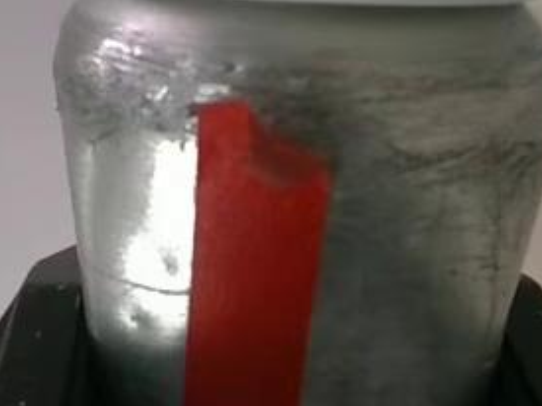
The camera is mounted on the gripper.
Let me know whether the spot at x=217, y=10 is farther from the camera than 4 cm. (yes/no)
Yes
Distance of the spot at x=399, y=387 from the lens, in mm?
About 65 mm
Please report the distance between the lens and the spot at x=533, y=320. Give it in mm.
About 79 mm
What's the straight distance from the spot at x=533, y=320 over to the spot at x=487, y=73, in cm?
About 2.9 cm
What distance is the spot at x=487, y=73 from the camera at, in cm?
About 6.2 cm
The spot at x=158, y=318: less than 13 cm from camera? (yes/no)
Yes
